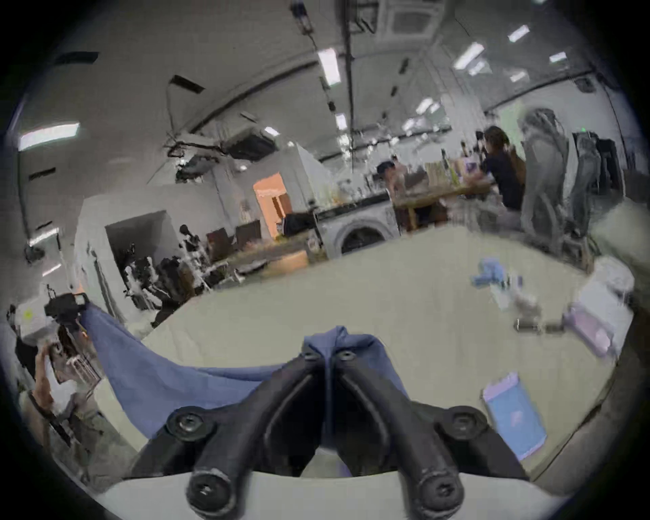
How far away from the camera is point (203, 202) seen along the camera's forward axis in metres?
5.095

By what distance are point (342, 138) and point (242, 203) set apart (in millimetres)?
5101

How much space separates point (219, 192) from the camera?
556.0 cm

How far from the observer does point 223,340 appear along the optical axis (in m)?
0.608

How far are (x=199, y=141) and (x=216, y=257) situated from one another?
3.952m

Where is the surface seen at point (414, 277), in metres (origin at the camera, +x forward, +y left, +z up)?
(0.618, -0.310, -0.059)

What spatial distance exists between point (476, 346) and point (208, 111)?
22.591 feet

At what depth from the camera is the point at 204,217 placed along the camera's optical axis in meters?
5.031

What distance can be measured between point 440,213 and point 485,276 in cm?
137.5

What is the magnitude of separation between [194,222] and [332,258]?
505.8 centimetres

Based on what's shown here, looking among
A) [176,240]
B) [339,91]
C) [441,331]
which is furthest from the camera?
[339,91]

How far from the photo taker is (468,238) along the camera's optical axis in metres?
0.734

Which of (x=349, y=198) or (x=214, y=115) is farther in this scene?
(x=214, y=115)

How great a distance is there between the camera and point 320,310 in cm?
63.6

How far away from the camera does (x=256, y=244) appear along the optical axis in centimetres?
158.3

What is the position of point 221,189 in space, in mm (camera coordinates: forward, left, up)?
(5549, 3456, 2352)

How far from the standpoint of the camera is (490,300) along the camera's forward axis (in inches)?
14.13

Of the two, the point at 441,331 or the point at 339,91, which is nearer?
the point at 441,331

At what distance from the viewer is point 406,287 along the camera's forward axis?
0.580 meters

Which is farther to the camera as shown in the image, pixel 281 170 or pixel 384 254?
pixel 281 170

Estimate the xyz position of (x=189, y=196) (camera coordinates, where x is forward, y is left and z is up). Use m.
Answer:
(4.649, 4.053, 1.913)

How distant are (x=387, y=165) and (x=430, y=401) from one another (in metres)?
2.353

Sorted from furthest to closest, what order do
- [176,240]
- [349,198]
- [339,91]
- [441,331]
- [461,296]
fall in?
[339,91] → [176,240] → [349,198] → [461,296] → [441,331]
